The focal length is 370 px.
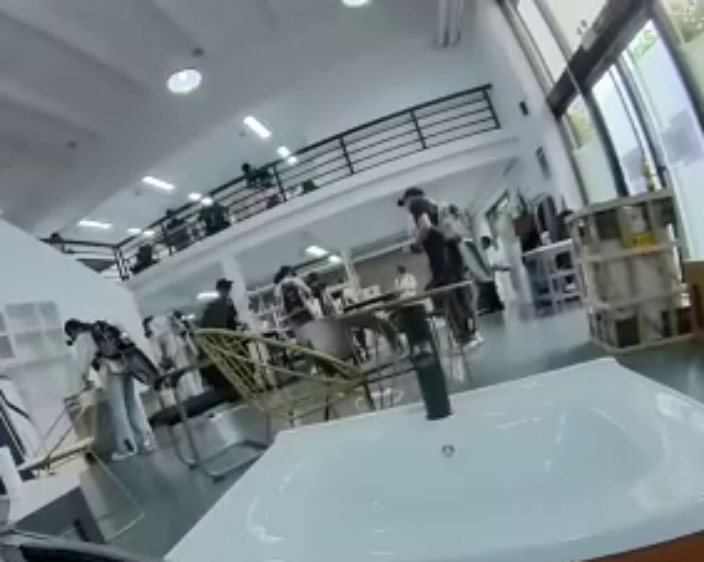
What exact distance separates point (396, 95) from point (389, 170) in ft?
4.056

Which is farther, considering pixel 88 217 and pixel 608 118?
pixel 88 217

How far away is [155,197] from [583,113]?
6.381 m

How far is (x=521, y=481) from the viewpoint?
309 millimetres

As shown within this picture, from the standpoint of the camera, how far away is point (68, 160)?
5145 mm

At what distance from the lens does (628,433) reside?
332 mm

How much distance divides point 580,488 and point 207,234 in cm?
672.8

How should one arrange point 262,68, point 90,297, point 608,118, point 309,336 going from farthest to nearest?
point 262,68
point 90,297
point 608,118
point 309,336

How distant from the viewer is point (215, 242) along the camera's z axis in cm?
625.6

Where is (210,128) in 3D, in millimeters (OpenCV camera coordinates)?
(-2193, -2568, 5914)

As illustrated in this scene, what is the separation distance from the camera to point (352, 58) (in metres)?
5.898

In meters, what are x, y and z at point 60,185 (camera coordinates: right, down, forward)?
(-4.711, -1.901, 5.354)

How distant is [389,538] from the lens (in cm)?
26.5

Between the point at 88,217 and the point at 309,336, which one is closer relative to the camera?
the point at 309,336

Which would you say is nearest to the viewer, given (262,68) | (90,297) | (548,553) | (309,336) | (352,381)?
(548,553)

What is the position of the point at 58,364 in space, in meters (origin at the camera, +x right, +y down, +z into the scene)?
(-3.105, 0.713, 3.207)

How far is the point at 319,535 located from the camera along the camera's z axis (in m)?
0.290

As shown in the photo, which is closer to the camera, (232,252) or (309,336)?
(309,336)

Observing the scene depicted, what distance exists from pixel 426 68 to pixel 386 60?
2.010 ft

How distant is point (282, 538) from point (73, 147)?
6.814 meters

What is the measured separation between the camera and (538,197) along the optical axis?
501.8 cm

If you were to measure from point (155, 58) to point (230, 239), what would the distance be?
2.988 metres

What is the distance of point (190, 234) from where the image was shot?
639.2cm
